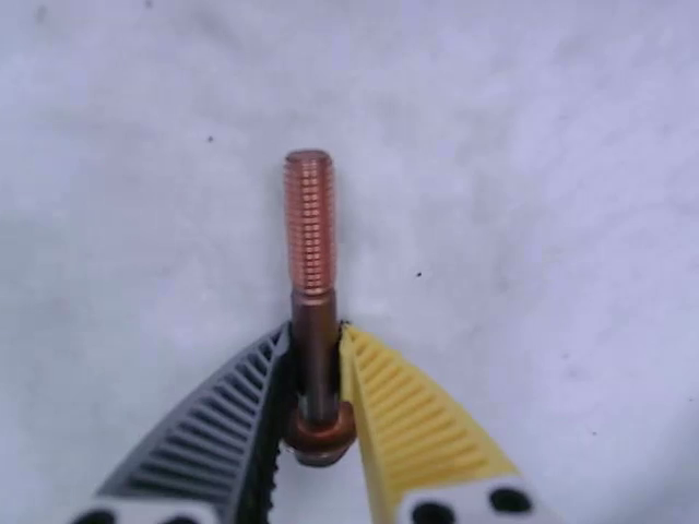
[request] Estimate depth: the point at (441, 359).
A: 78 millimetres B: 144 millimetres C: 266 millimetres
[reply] B
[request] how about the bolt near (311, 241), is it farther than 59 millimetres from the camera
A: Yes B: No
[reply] A
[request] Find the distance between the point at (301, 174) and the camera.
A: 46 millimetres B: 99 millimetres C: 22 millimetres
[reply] B
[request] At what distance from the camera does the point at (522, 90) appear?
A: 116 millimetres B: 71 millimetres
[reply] A
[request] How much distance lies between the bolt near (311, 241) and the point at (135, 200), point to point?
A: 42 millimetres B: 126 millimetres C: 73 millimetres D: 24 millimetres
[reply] A
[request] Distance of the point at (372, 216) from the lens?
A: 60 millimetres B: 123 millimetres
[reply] B
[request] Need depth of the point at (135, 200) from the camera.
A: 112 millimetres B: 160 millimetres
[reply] A
